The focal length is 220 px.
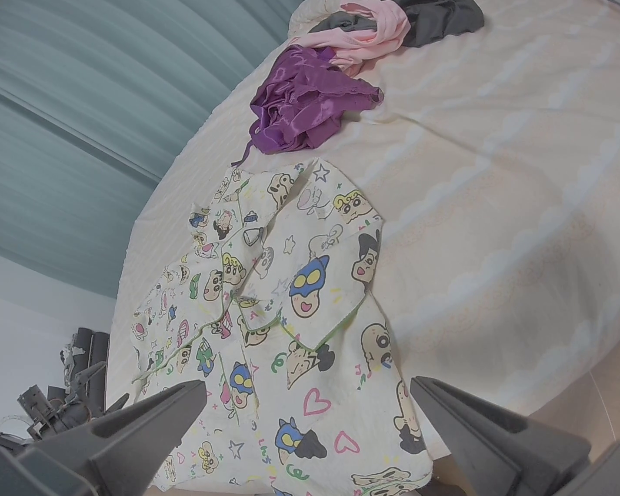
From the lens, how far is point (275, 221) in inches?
11.77

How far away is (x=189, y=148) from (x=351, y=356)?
46.96 inches

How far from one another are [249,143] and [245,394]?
0.46m

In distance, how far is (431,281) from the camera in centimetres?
15.7

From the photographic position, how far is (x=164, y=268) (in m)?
0.52

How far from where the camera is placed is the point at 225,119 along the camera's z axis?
29.86 inches

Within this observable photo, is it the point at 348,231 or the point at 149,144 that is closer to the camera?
the point at 348,231

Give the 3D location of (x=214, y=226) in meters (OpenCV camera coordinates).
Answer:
(-0.173, -0.041, 0.388)

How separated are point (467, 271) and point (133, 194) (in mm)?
1965

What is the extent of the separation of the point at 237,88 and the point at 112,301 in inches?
98.17

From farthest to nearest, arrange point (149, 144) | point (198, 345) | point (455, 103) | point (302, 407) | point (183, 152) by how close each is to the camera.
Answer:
point (149, 144)
point (183, 152)
point (198, 345)
point (455, 103)
point (302, 407)

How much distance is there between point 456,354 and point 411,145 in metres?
0.20

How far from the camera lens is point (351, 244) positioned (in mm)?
191

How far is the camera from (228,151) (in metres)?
0.55

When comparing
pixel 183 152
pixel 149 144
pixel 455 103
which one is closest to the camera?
pixel 455 103

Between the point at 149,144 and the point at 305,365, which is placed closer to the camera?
the point at 305,365

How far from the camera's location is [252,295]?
0.897 feet

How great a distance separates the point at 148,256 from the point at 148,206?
650 mm

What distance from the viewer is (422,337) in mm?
144

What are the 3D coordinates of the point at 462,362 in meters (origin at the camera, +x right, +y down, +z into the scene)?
(0.103, 0.073, 0.121)

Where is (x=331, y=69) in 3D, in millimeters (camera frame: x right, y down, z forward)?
(33, -270, 294)

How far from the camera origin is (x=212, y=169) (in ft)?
1.88

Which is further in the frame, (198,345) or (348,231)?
(198,345)
